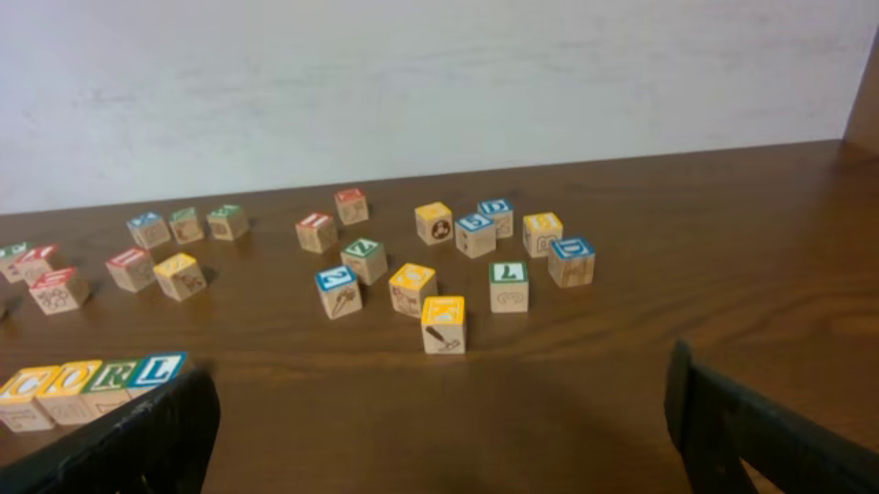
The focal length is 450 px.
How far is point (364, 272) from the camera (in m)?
0.407
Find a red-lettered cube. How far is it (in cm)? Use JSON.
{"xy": [59, 290], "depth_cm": 41.3}
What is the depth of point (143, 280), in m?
0.446
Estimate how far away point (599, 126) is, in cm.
60.2
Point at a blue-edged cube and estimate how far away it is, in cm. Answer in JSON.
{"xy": [572, 251], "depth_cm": 37.8}
